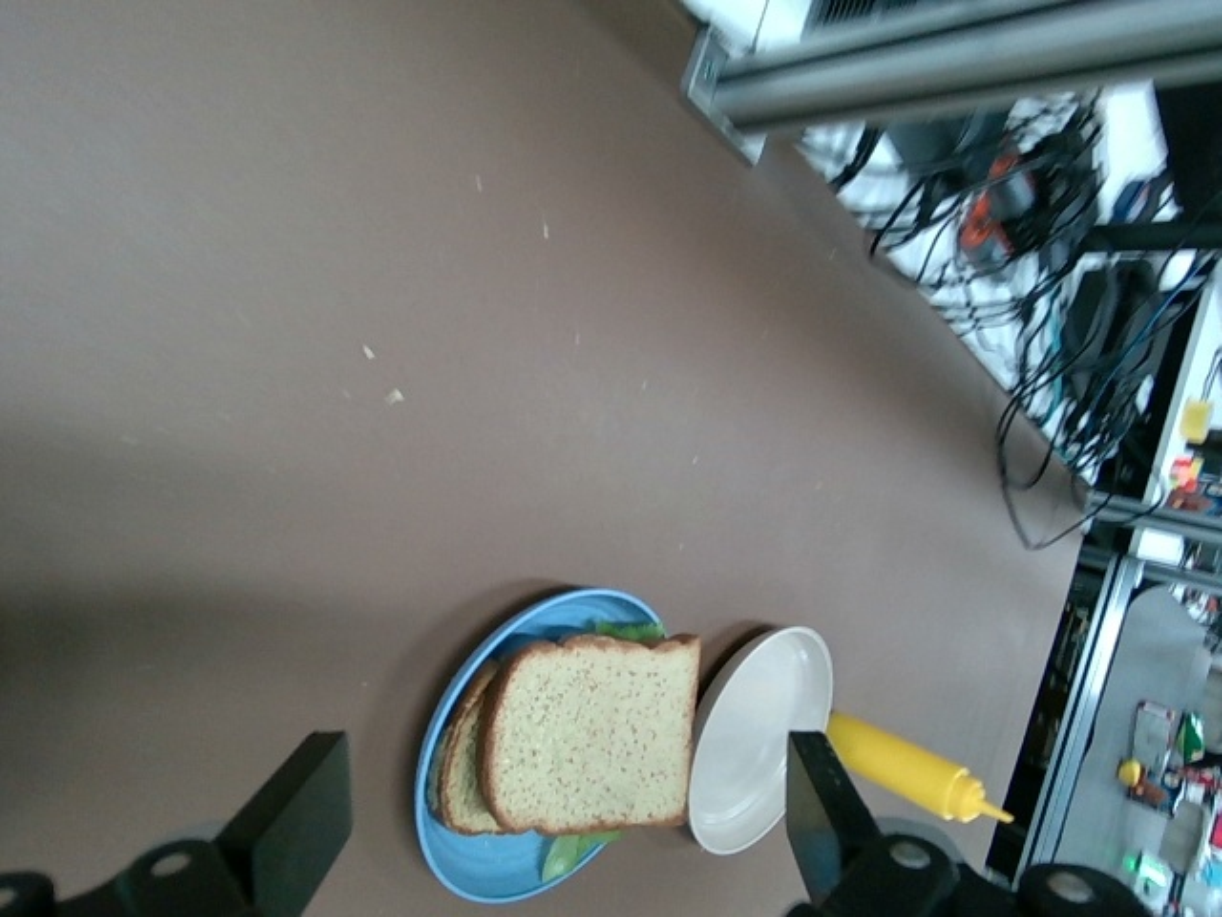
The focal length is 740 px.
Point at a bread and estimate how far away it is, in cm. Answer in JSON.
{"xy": [587, 715], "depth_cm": 44.0}
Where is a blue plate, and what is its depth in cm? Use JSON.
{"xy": [485, 868], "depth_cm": 44.7}
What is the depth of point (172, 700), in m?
0.314
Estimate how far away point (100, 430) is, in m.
0.277
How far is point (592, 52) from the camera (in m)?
0.397
